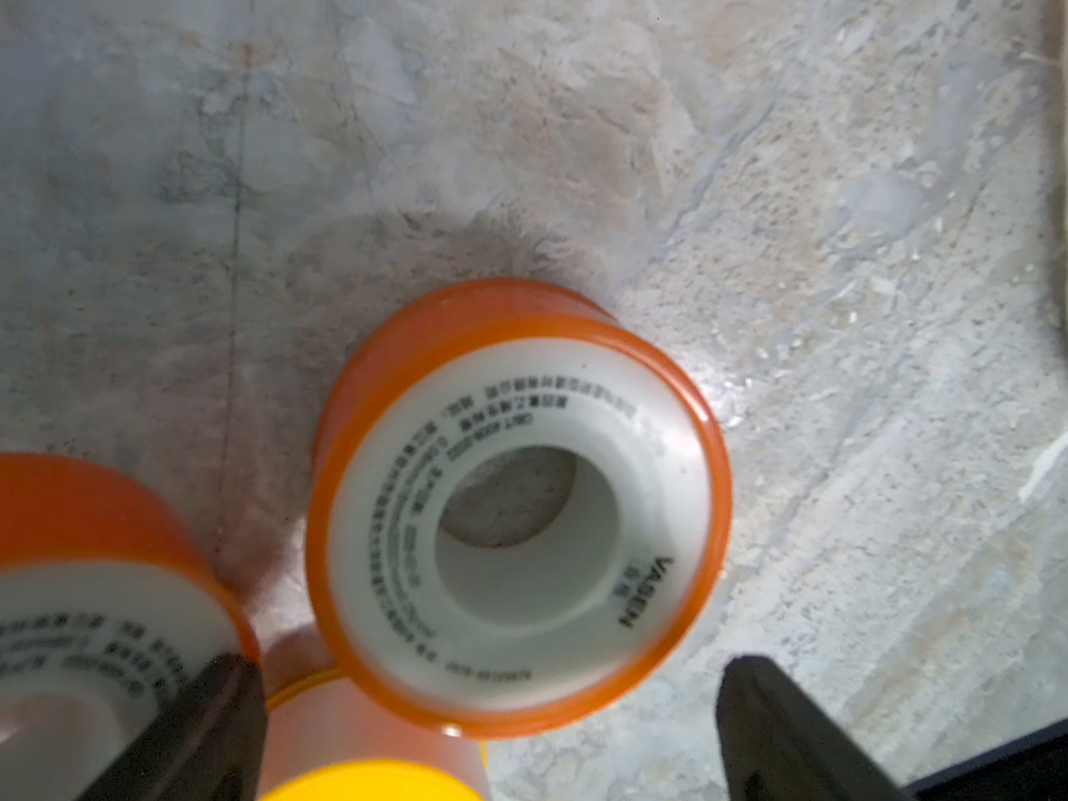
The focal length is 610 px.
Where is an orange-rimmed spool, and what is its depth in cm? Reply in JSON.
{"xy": [493, 643], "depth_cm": 10.5}
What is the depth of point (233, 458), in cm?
11.7
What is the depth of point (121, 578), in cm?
7.7
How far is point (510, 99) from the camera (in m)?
0.110
